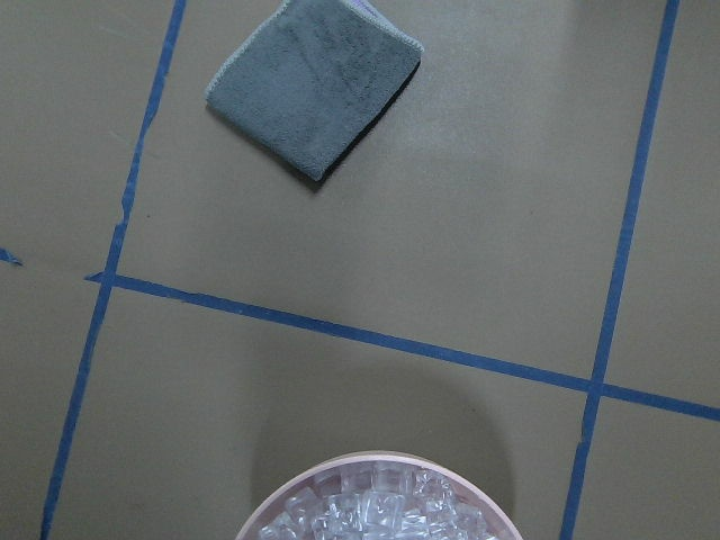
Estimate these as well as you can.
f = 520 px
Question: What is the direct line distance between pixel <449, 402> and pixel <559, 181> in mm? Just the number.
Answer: 199

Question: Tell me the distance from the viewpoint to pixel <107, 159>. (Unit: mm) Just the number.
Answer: 435

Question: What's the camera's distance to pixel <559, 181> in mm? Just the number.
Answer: 423

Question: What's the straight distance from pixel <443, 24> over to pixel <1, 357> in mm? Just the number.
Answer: 459

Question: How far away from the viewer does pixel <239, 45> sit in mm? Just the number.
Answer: 439

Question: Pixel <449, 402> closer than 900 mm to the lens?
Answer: yep

